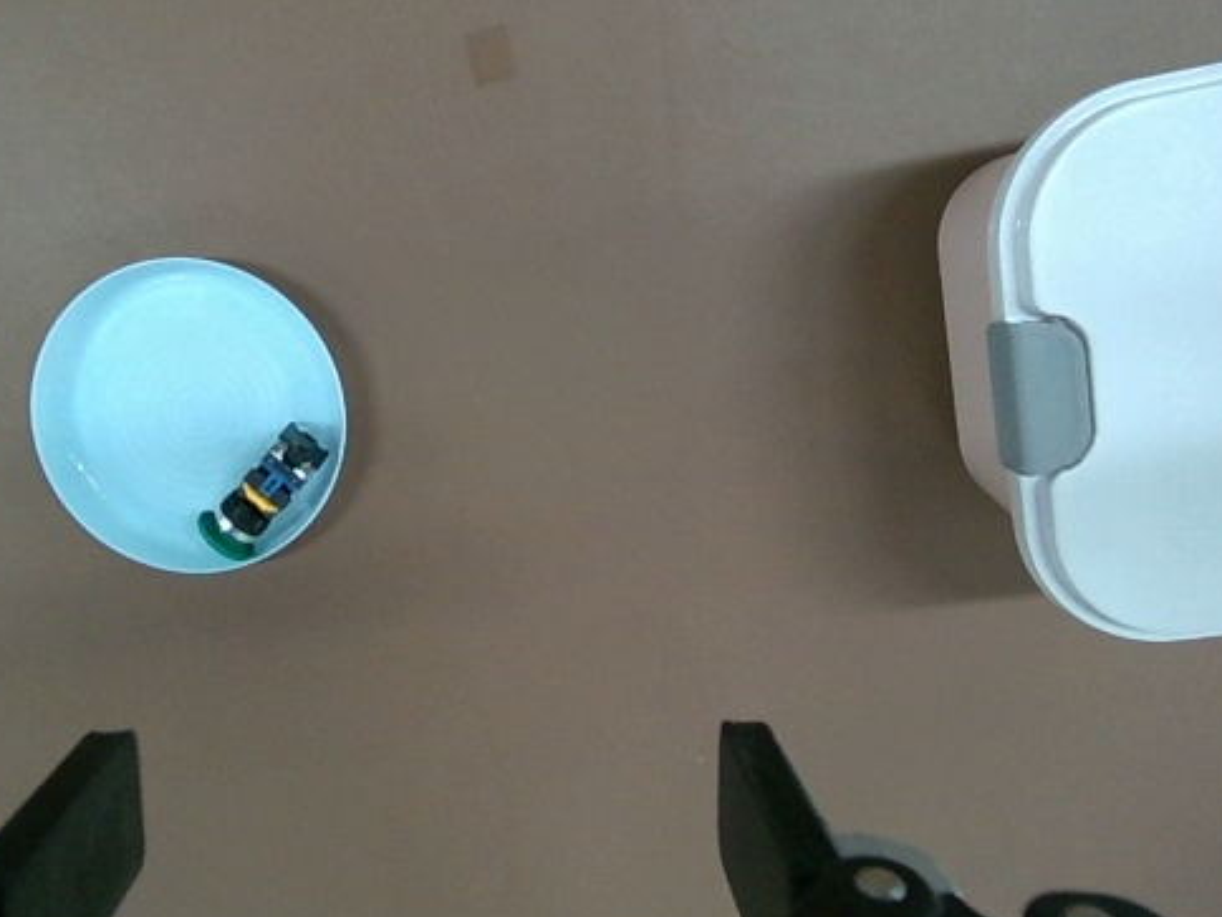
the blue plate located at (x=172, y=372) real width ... 186 mm
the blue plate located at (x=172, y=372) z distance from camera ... 575 mm
